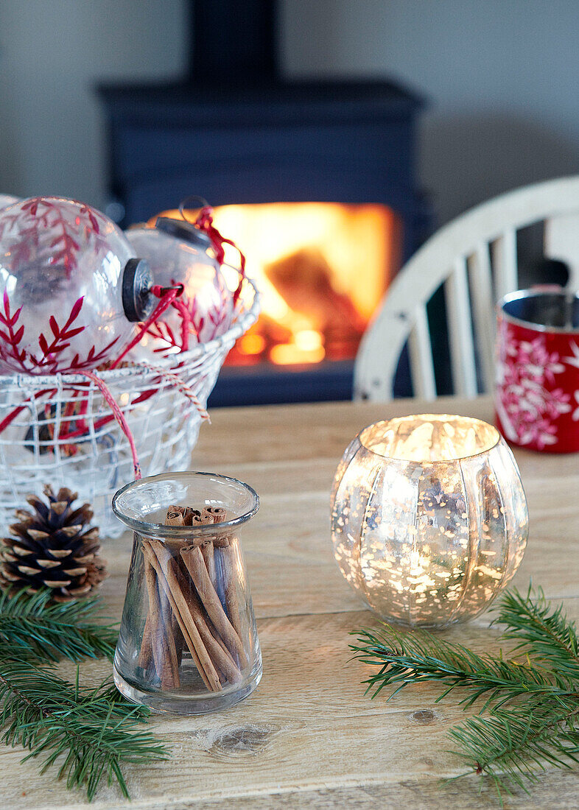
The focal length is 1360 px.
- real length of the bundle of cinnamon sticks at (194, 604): 9.3 centimeters.
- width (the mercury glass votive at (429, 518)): 11.7 centimeters.
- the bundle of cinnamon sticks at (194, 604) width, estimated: 4.4 centimeters.
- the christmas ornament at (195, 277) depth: 88.0 centimeters.
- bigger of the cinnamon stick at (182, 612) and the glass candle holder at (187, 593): The glass candle holder.
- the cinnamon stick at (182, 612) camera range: 68.2 centimeters.
